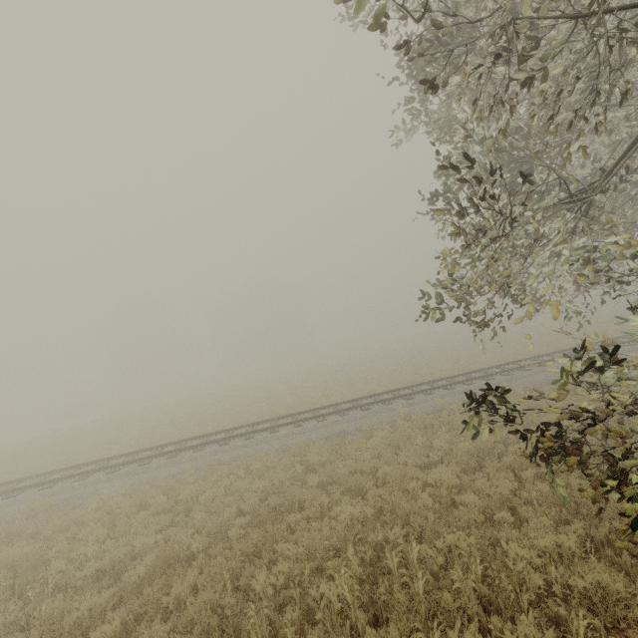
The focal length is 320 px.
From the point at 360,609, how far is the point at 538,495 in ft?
15.0

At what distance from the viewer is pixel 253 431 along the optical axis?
1421 cm

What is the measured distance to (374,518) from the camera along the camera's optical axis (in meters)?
7.51

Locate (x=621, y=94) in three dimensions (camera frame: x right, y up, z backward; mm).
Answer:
(3257, 2420, -3434)

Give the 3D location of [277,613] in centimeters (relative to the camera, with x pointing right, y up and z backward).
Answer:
(-70, -499, -540)

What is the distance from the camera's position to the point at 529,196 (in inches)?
213

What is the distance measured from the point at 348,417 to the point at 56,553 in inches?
400

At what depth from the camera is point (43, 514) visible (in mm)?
10094

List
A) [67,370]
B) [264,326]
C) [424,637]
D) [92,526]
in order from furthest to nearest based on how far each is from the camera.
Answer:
1. [67,370]
2. [264,326]
3. [92,526]
4. [424,637]

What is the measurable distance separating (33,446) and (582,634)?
32.6 metres

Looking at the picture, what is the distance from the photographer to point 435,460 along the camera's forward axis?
9.33 m

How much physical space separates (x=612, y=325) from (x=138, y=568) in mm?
34686

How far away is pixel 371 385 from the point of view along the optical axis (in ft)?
71.2

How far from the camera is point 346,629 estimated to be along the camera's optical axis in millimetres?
4711

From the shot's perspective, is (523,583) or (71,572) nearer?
(523,583)

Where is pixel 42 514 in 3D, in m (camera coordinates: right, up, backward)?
(-8.72, -6.17, -10.05)

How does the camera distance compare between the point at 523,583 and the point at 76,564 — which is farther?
the point at 76,564

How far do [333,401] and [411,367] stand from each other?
9130mm

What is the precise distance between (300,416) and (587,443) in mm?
13272

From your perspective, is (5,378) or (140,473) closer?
(140,473)

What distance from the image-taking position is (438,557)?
17.4 ft

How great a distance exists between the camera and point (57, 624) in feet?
17.5

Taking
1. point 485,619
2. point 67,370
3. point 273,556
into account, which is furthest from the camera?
point 67,370
